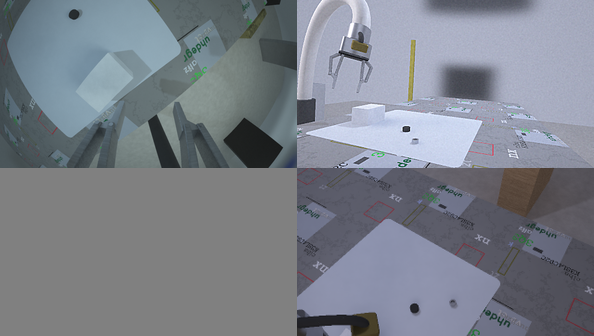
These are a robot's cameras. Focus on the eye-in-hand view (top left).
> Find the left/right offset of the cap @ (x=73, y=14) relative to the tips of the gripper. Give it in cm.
15.5 left
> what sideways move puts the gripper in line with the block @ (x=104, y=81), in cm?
7.3 left
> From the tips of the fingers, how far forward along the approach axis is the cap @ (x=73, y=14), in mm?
91
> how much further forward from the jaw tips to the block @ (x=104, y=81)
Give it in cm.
4.1
